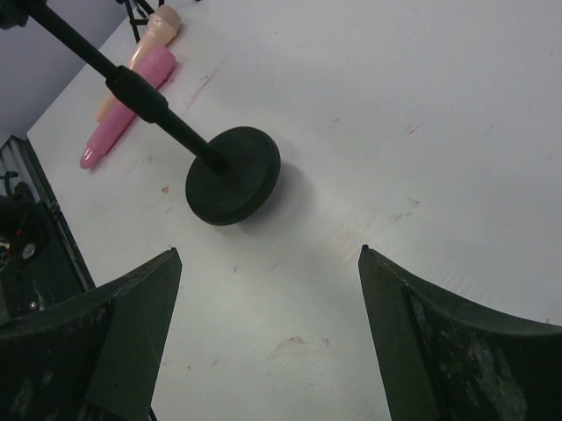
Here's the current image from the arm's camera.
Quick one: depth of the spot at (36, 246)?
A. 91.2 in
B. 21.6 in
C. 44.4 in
B.
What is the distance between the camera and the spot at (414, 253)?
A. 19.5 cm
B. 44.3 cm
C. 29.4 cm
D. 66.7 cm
C.
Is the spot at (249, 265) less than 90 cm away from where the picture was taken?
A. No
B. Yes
B.
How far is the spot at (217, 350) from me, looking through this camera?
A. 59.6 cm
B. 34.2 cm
B.
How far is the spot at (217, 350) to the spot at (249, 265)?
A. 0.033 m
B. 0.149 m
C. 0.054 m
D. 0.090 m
D.
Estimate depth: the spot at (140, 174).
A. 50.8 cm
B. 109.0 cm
A.
